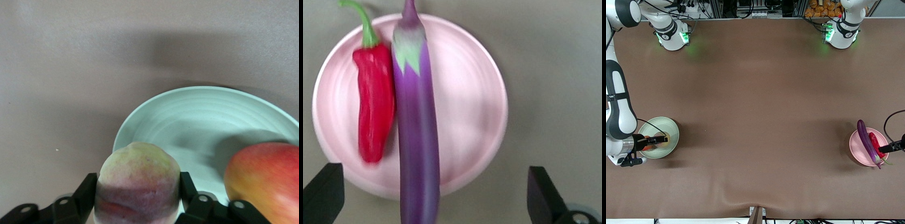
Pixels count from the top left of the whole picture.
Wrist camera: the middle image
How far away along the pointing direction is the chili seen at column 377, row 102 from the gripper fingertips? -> Still 14 centimeters.
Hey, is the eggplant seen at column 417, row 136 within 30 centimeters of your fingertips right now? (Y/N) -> Y
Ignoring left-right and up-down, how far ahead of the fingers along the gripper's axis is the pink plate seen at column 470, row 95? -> 18 centimeters from the fingertips.
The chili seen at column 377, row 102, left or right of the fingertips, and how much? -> About 7 centimeters to the left.
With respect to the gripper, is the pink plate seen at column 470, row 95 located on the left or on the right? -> That's right.
